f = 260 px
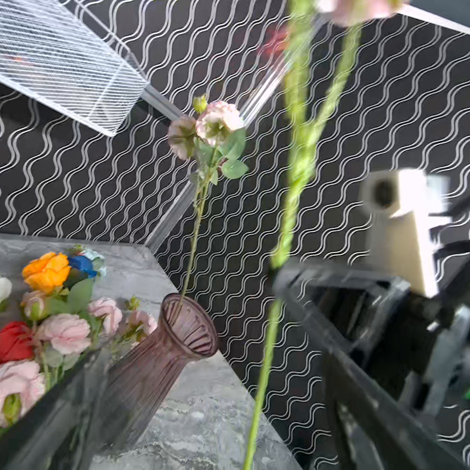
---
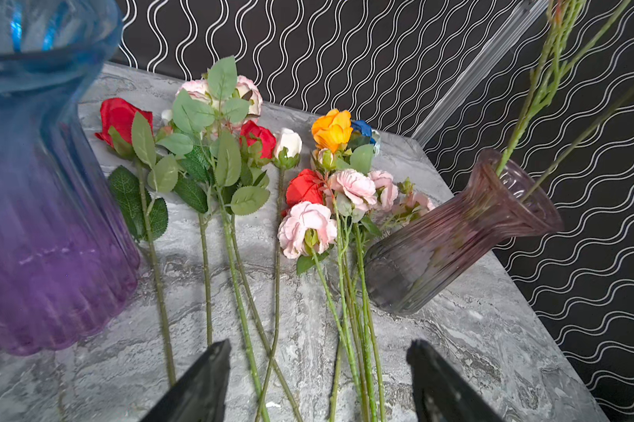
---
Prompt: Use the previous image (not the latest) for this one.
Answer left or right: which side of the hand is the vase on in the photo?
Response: left

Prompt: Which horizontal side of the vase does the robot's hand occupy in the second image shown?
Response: left

